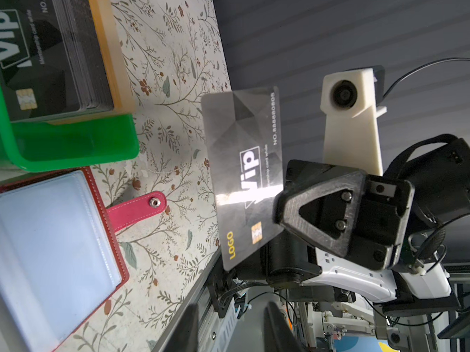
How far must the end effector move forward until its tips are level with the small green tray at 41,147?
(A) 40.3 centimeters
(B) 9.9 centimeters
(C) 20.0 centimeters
B
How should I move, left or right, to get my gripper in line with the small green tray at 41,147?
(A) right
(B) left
B
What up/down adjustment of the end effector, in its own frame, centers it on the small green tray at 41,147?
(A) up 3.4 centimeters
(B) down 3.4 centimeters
A
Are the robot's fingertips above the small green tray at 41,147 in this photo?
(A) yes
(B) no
B
